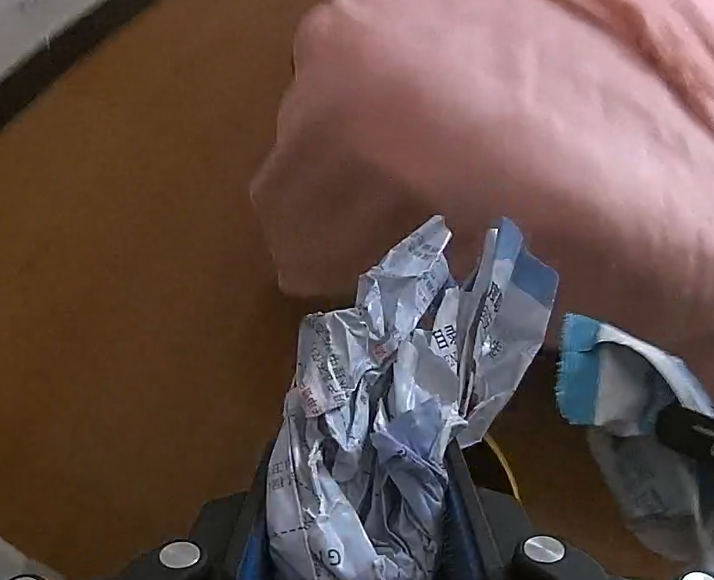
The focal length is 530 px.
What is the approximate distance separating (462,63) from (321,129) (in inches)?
5.72

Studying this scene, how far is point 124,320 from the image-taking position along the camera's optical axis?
68.2 centimetres

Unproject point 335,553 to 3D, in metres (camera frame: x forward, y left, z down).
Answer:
(0.084, 0.004, 0.046)

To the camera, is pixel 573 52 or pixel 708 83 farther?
pixel 708 83

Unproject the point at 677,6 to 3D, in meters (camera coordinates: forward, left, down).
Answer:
(0.831, -0.656, -0.596)

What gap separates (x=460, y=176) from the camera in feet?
1.296

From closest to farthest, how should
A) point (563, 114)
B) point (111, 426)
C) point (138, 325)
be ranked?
point (563, 114) → point (111, 426) → point (138, 325)

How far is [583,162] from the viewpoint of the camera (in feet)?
1.352

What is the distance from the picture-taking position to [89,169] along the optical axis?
77.7 cm

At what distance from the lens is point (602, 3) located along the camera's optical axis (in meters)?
0.632

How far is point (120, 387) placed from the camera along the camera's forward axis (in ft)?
2.096

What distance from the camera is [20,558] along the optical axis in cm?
48.7

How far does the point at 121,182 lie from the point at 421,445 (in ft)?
2.662

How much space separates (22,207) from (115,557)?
0.545m

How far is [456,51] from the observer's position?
0.449 meters

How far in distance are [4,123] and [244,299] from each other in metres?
0.579

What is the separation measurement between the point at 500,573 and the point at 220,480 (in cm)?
61.4

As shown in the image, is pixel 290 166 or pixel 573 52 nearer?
pixel 290 166

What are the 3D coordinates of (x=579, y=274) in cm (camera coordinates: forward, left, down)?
(42.0, -18.7, -1.5)

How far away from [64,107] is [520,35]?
0.775 metres

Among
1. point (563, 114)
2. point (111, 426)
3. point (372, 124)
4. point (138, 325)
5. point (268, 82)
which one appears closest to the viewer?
point (372, 124)

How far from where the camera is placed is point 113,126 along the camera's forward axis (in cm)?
82.7

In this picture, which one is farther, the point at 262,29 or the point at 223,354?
the point at 262,29
